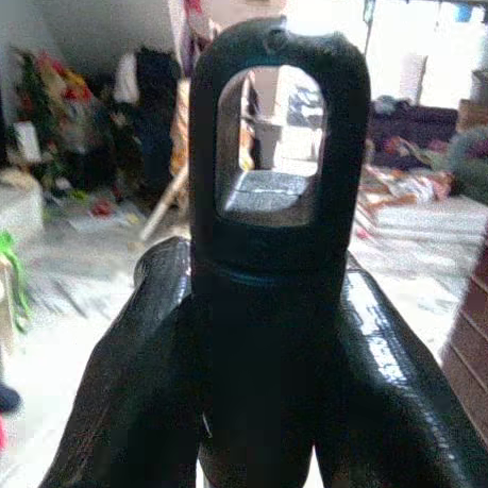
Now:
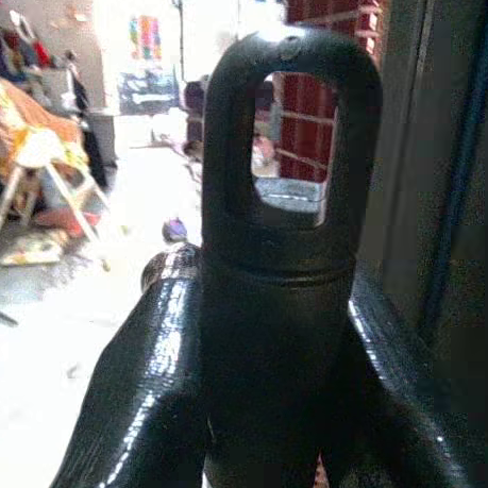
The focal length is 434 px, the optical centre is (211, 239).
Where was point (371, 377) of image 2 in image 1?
on the gripper
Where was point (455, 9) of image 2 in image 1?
out of view
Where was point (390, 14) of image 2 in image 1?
out of view
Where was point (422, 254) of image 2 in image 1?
out of view
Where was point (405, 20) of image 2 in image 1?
out of view
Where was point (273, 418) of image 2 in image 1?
on the gripper
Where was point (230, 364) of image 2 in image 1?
on the gripper
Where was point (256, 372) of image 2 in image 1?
on the gripper
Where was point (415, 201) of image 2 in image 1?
out of view
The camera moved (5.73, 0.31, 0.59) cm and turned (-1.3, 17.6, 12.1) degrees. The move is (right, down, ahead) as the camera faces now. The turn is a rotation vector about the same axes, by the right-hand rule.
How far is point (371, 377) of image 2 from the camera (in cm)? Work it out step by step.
Same point in image 1: it moves with the camera, so can't triangulate
Depth ≈ 5.9 cm
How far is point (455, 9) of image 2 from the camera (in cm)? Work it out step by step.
Same point in image 1: out of view, so can't triangulate
Depth ≈ 37.1 cm
